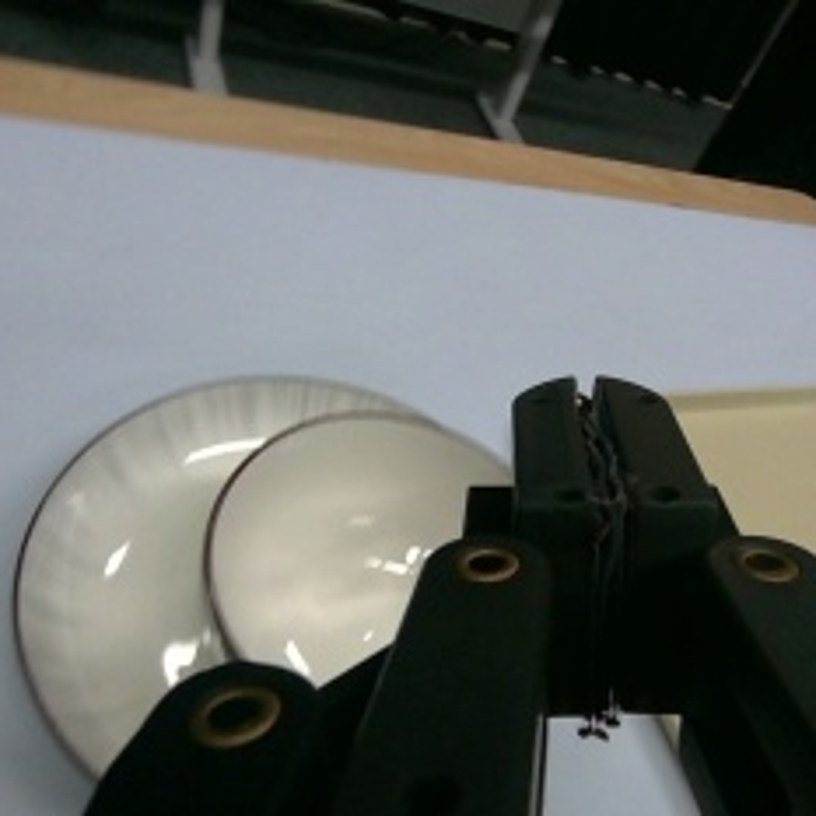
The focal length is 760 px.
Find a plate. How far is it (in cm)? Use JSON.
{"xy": [117, 628], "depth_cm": 24.3}
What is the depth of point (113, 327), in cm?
33.4
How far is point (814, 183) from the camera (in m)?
1.45
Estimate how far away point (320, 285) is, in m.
0.41
